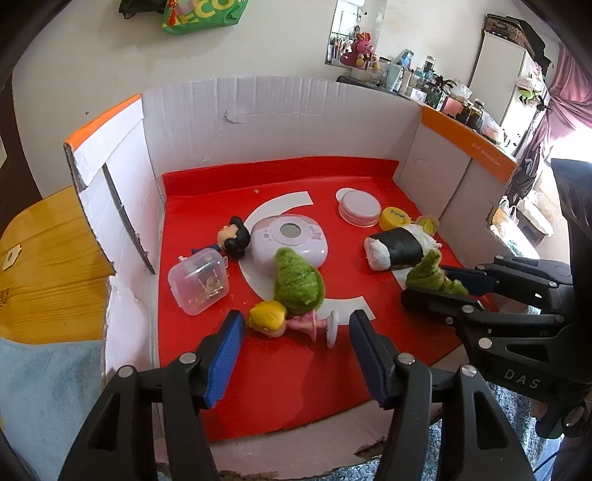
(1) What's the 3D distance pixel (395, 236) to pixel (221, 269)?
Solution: approximately 0.128 m
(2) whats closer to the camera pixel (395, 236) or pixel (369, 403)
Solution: pixel (369, 403)
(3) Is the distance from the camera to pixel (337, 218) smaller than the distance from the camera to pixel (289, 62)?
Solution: yes
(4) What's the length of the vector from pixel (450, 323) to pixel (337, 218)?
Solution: approximately 0.129 m
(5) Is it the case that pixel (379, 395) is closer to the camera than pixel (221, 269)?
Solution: yes
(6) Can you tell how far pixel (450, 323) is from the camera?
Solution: approximately 0.104 m
